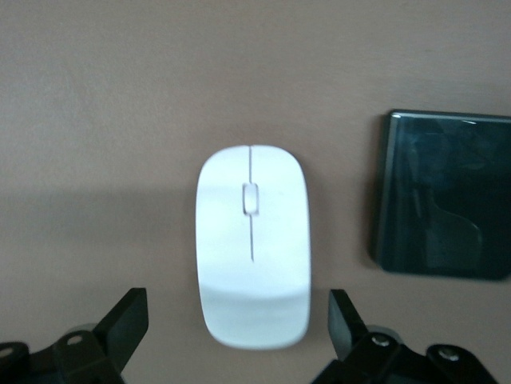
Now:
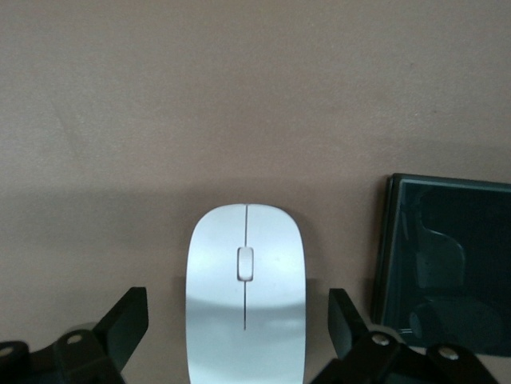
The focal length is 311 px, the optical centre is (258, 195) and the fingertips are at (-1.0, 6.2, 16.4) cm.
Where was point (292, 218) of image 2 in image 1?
[293, 156]
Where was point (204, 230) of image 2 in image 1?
[209, 170]
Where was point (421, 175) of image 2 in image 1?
[416, 110]
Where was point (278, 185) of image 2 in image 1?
[278, 127]
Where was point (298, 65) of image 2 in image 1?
[292, 9]
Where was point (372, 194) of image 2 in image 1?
[367, 133]
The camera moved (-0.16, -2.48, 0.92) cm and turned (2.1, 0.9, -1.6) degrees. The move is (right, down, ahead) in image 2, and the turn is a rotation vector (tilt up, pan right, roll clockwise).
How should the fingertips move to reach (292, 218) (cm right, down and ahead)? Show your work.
In image 1: (293, 156)
Lens distortion: small
With the camera's turn undone = (293, 156) rotated by (-2.1, -0.9, 1.6) degrees = (289, 169)
Parallax in y = 169 − 218 = -49 px
Pixels from centre = 169 − 195 = -26 px
Depth = (focal length × move down − pixels from centre × move ahead) / parallax = (311 × (-2.48) − (-26) × 0.92) / (-49) = (-771.28 − (-23.92)) / (-49) = -747.36 / (-49) = 15.3 cm
Right of the camera = (x − centre x) × depth / focal length = (292 − 258) × 15.3 / 311 = 1.7 cm
Down from the camera = (y − centre y) × depth / focal length = (218 − 195) × 15.3 / 311 = 1.1 cm
Offset = (right, down, depth) − fingertips = (1.7, 1.1, 15.3) − (-1.0, 6.2, 16.4) = (2.7, -5.1, -1.1) cm
If I closed now, would that point be between the fingertips? no
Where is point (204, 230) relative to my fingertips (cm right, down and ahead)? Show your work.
In image 1: (209, 170)
Lens distortion: small
With the camera's turn undone = (209, 170) rotated by (-2.1, -0.9, 1.6) degrees = (205, 180)
Parallax in y = 180 − 230 = -50 px
Pixels from centre = 180 − 195 = -15 px
Depth = (focal length × move down − pixels from centre × move ahead) / parallax = (311 × (-2.48) − (-15) × 0.92) / (-50) = (-771.28 − (-13.8)) / (-50) = -757.48 / (-50) = 15.1 cm
Right of the camera = (x − centre x) × depth / focal length = (204 − 258) × 15.1 / 311 = -2.6 cm
Down from the camera = (y − centre y) × depth / focal length = (230 − 195) × 15.1 / 311 = 1.7 cm
Offset = (right, down, depth) − fingertips = (-2.6, 1.7, 15.1) − (-1.0, 6.2, 16.4) = (-1.6, -4.5, -1.3) cm
If I closed now, would that point be between the fingertips? no
